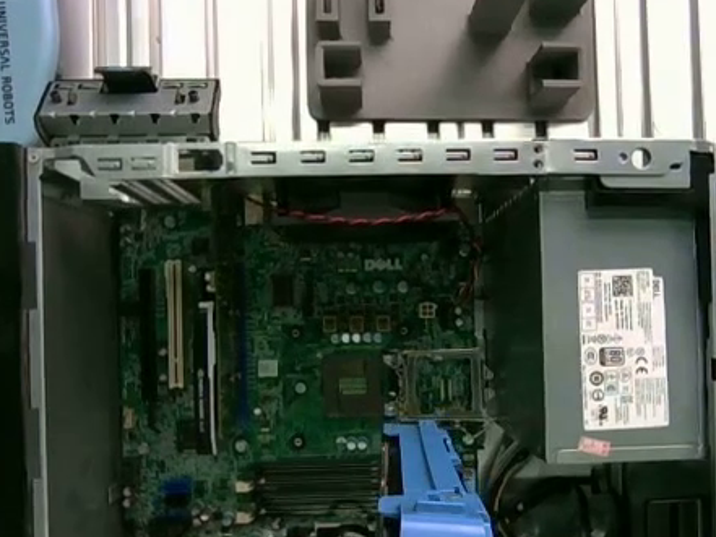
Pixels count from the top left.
Is the power supply at 614,351 more distant from the camera than 20 centimeters? Yes or no?

Yes.

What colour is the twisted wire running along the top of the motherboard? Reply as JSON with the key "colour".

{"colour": "red"}

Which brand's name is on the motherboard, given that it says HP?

It says DELL, not HP.

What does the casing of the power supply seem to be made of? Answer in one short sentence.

It seems to be made of metal.

how far away is the spot at 500,331 from the camera in this shot
(in cm)

39.7 centimeters.

